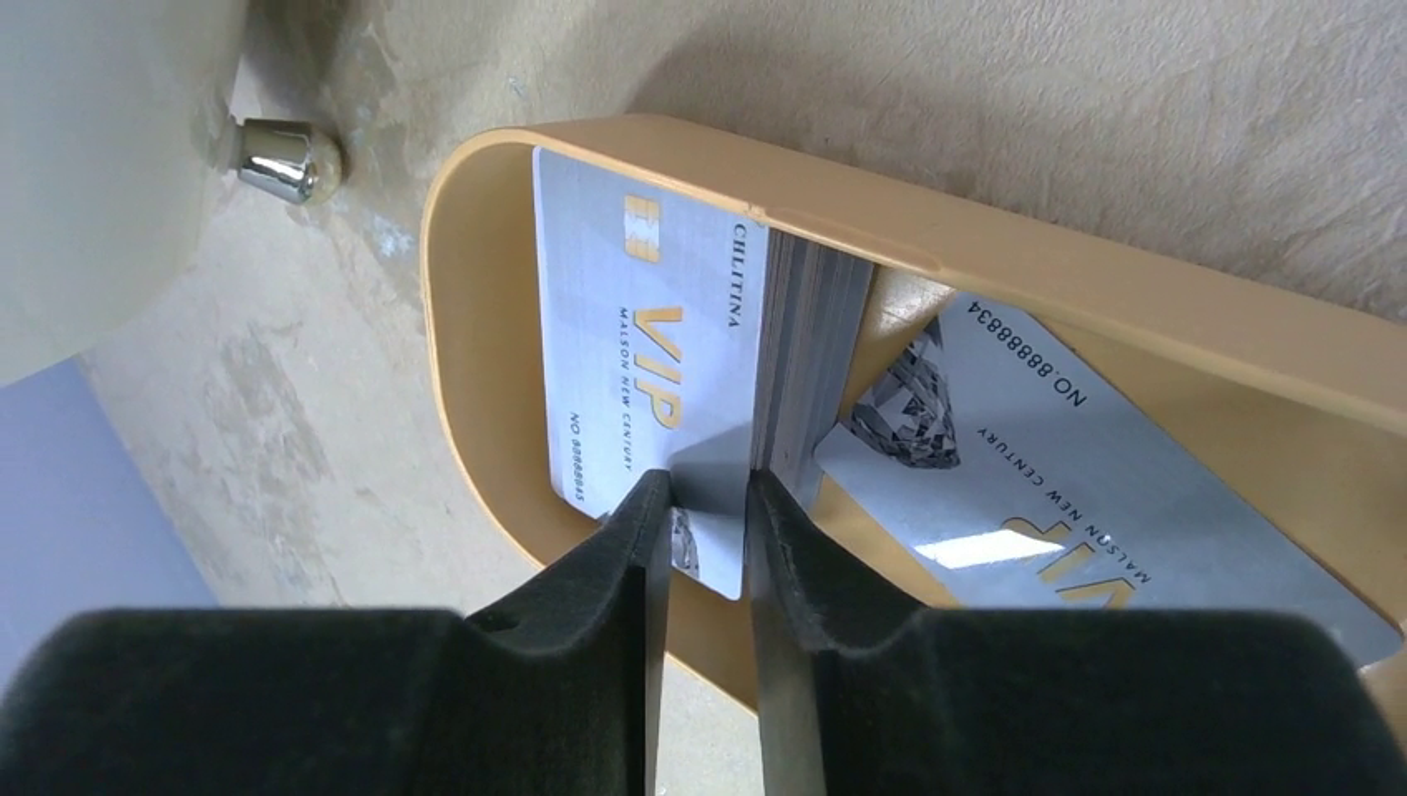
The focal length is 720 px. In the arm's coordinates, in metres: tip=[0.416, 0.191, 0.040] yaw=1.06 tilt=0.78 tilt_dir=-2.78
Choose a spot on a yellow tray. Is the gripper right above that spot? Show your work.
Yellow tray: at (1263, 372)
Spot straight below the gripper: (709, 483)
Gap right in the picture ≈ 0.083 m
Gap up in the picture ≈ 0.050 m
Picture right, in the arm's axes = (cos(yaw), sin(yaw)) = (cos(1.06), sin(1.06)) = (0.489, 0.872)
Picture up, in the arm's axes = (-sin(yaw), cos(yaw)) = (-0.872, 0.489)
Move = gap right × picture right + gap up × picture up = 0.083 × (0.489, 0.872) + 0.050 × (-0.872, 0.489) = (-0.003, 0.097) m
Goal = tip + move = (0.416, 0.191) + (-0.003, 0.097) = (0.413, 0.288) m
Distance to move = √((-0.003)² + 0.097²) = 0.097 m
Lined up (within 0.02 m)? 0.097 ≥ 0.02, so no
